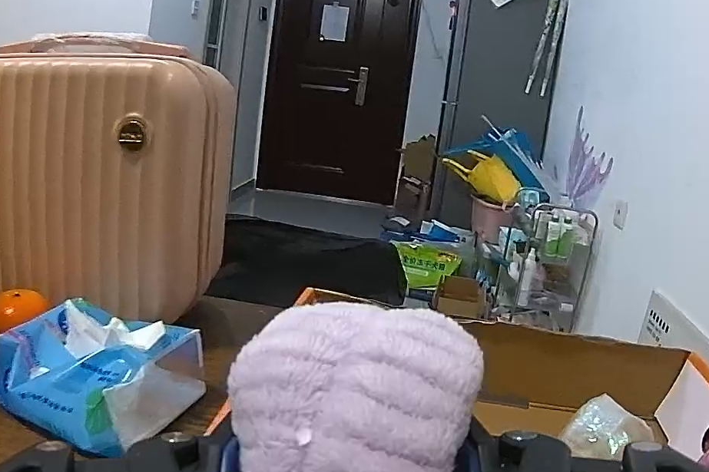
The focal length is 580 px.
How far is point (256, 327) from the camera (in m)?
0.542
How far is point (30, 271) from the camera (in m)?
0.454
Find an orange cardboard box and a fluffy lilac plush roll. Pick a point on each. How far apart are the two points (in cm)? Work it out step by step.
Orange cardboard box: at (578, 354), depth ≈ 44.0 cm
Fluffy lilac plush roll: at (355, 434), depth ≈ 10.6 cm
Difference in the image plane ≈ 18.7 cm
Depth difference = 44.0 - 10.6 = 33.4 cm
Distance = sqrt(difference in the image plane^2 + depth difference^2) = sqrt(18.7^2 + 33.4^2) = 38.3 cm
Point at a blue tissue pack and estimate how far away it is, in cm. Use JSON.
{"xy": [86, 381], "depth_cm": 33.3}
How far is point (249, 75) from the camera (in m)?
4.164
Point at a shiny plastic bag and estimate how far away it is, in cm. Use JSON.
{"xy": [608, 427], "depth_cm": 33.3}
